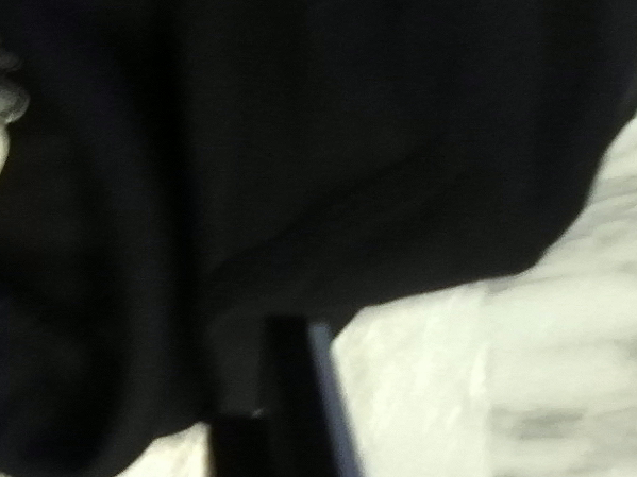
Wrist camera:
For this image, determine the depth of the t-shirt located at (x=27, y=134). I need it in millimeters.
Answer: It's roughly 305 mm from the lens.
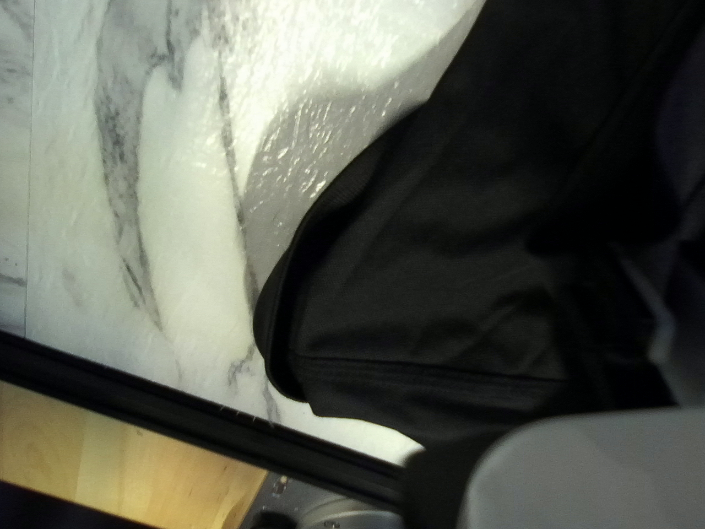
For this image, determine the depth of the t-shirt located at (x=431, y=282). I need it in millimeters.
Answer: It's roughly 200 mm from the lens.
